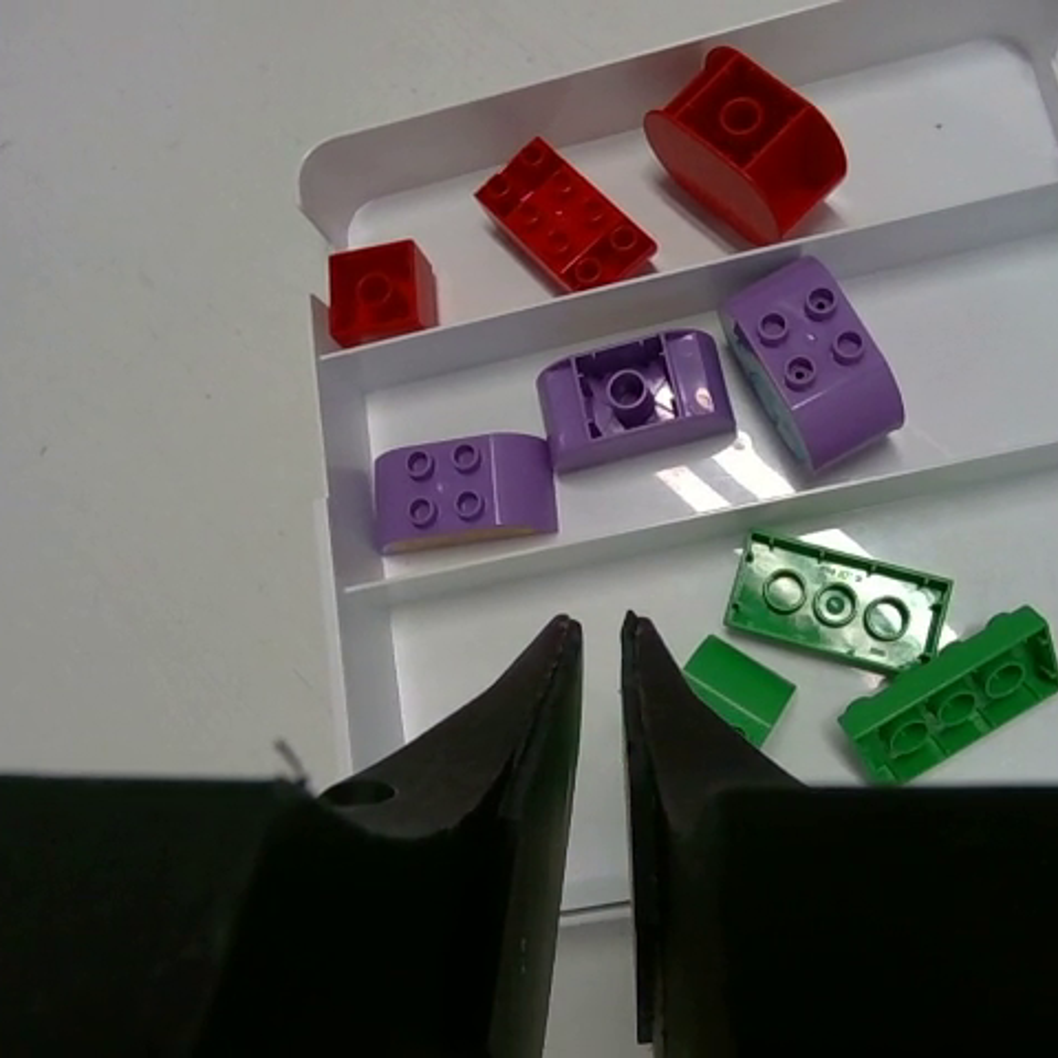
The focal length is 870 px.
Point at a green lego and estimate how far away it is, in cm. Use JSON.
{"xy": [997, 673], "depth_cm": 24.7}
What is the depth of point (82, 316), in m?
0.35
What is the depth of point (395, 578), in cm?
27.7
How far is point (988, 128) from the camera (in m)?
0.30
